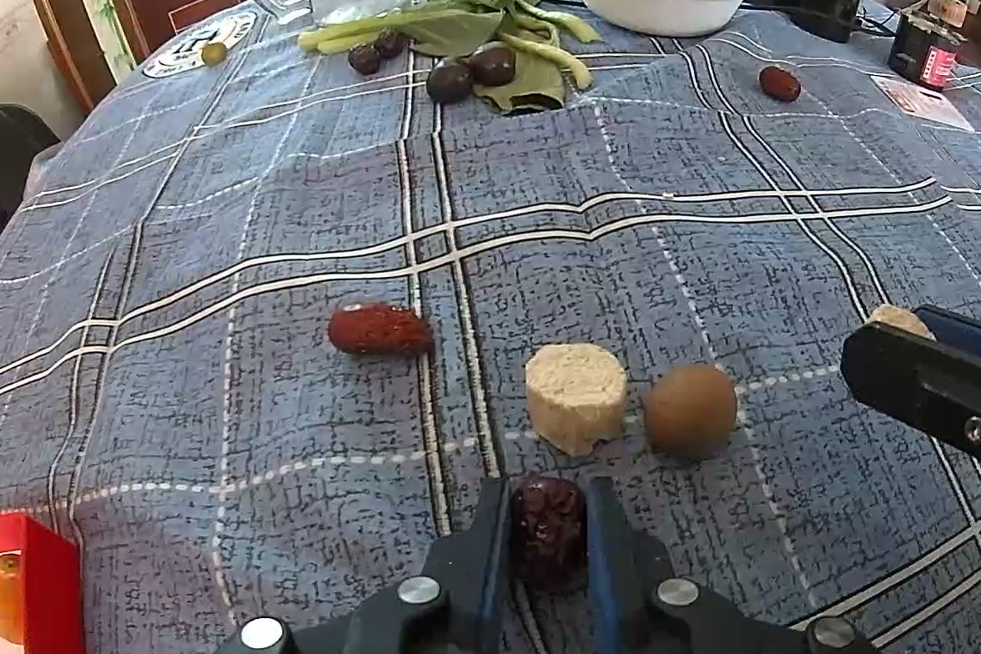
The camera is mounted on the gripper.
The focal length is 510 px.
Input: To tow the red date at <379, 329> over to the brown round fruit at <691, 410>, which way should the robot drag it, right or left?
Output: right
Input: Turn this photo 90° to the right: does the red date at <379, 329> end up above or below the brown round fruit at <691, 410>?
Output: above
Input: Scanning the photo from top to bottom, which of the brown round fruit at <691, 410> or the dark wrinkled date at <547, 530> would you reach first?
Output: the brown round fruit
